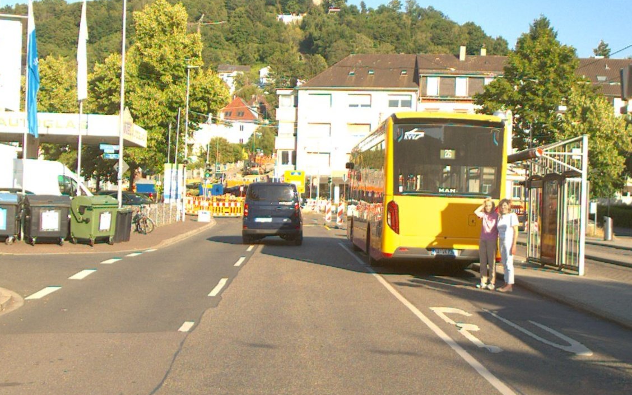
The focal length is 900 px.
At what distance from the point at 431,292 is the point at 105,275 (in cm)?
650

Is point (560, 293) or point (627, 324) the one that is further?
point (560, 293)

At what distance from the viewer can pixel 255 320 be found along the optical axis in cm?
1170

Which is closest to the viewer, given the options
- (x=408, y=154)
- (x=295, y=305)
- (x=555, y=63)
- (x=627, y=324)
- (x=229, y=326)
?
(x=229, y=326)

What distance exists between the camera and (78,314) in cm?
1237

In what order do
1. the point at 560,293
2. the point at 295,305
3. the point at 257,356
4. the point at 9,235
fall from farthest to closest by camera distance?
the point at 9,235 > the point at 560,293 > the point at 295,305 > the point at 257,356

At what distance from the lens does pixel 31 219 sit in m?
26.9

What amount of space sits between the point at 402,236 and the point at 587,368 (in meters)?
10.1

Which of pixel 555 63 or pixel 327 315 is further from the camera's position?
pixel 555 63

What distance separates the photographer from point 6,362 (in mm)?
8669

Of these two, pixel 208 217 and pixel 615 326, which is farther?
pixel 208 217

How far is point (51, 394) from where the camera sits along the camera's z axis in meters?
7.17

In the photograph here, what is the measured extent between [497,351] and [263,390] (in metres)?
3.35

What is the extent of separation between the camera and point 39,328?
1094 cm

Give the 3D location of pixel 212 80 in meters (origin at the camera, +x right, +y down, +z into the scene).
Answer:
(-6.94, -7.47, 60.67)

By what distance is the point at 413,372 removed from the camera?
8313 mm

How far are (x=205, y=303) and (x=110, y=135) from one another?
24.6m

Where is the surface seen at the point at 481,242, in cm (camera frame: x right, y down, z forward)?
(309, 80, 1695)

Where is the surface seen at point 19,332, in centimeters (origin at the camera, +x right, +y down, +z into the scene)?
(-353, 154, 1077)

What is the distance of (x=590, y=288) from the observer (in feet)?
51.3

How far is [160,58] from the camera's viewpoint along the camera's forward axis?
60446 mm

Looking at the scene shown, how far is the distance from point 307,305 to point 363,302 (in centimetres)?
86

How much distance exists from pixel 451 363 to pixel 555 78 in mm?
49964
